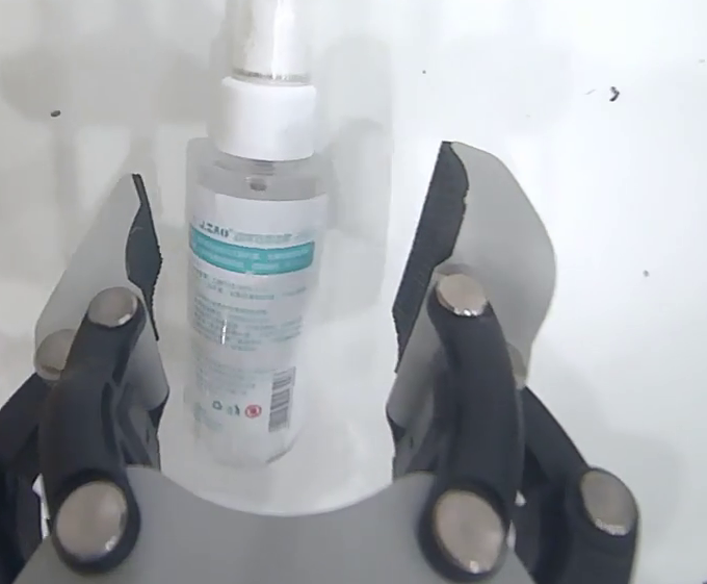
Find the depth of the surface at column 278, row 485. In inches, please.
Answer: It's about 8.6 in away.
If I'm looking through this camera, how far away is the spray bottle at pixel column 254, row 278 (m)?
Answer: 0.125 m.
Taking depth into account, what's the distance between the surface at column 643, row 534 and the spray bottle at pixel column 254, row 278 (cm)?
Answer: Approximately 20.1 cm.
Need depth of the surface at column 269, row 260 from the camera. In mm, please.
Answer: That's 123 mm.
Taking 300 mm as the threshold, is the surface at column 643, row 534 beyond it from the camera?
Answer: Nope
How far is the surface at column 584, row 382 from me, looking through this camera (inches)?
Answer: Somewhere near 7.5 in.
